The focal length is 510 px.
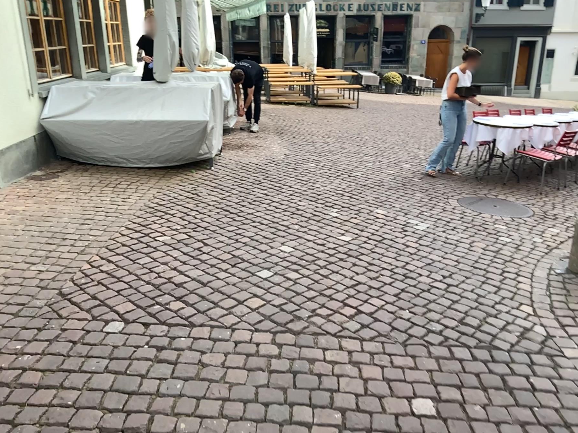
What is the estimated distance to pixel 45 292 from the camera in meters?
3.00

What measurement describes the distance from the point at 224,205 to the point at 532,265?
2627 mm

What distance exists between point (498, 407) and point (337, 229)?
7.50 feet

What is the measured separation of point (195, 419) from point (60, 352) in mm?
839

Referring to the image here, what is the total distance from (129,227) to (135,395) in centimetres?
216

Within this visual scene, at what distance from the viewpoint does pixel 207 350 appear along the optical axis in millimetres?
2475

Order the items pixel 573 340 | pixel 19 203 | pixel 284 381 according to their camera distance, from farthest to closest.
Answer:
pixel 19 203
pixel 573 340
pixel 284 381

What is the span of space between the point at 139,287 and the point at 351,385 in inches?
57.9

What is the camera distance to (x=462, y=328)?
2.84 meters

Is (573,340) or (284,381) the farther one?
(573,340)

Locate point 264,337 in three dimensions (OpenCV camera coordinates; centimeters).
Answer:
(-12, 62, 261)

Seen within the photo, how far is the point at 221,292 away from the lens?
3.08 m

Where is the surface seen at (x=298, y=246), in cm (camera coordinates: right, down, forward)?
(7, 23, 387)

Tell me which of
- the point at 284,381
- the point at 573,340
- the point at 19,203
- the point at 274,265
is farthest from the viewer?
the point at 19,203

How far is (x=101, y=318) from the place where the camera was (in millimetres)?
2719

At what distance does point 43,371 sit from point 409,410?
1.59 meters

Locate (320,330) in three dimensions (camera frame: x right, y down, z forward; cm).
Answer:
(17, 60, 271)

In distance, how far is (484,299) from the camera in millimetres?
3230

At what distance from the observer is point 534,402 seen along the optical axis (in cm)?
222

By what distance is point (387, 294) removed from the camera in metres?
3.18

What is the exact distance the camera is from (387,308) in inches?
118

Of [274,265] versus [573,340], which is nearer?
[573,340]
